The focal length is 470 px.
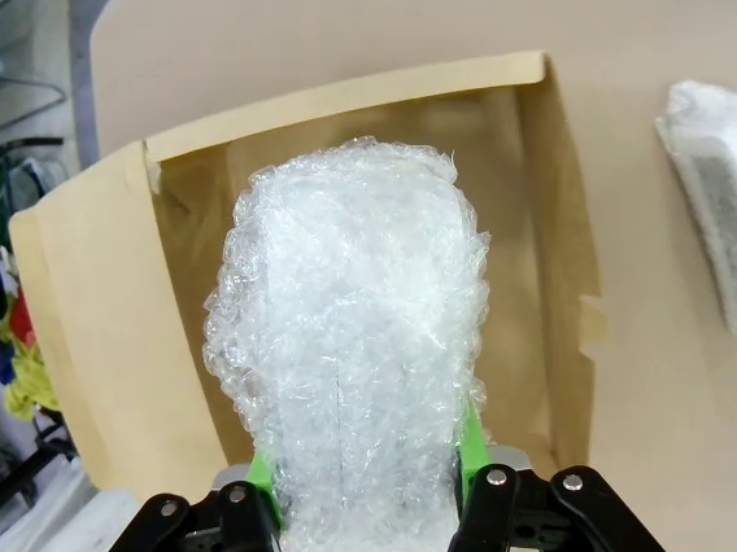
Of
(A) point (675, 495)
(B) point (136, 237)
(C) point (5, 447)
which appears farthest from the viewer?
(C) point (5, 447)

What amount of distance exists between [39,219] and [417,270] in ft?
1.017

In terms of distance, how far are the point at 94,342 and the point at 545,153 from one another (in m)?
0.283

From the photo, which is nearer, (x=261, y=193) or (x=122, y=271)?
(x=261, y=193)

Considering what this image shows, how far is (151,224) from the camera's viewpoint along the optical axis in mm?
206

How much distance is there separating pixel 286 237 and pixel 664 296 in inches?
10.36

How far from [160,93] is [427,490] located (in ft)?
0.945

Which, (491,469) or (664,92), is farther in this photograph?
(664,92)

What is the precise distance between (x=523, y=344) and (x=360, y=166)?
0.212 meters

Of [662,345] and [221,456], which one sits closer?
[221,456]

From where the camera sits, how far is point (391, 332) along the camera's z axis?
10.1 cm

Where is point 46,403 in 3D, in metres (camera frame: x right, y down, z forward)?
(-0.995, 0.385, 1.176)

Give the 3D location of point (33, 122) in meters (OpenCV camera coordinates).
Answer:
(-1.155, -0.544, 1.277)

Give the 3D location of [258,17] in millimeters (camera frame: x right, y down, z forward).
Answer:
(-69, -164, 261)

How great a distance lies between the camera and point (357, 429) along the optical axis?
4.14 inches

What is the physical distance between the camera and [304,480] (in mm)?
108

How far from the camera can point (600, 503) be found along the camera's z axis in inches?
3.46

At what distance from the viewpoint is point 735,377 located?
0.262 metres

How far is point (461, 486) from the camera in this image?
0.109 meters

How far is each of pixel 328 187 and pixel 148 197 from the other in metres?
0.139

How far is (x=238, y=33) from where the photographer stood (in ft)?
0.869

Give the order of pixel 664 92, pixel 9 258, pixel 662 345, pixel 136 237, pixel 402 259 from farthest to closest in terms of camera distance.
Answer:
pixel 9 258 > pixel 662 345 > pixel 664 92 > pixel 136 237 > pixel 402 259

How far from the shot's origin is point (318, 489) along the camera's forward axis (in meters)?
0.109
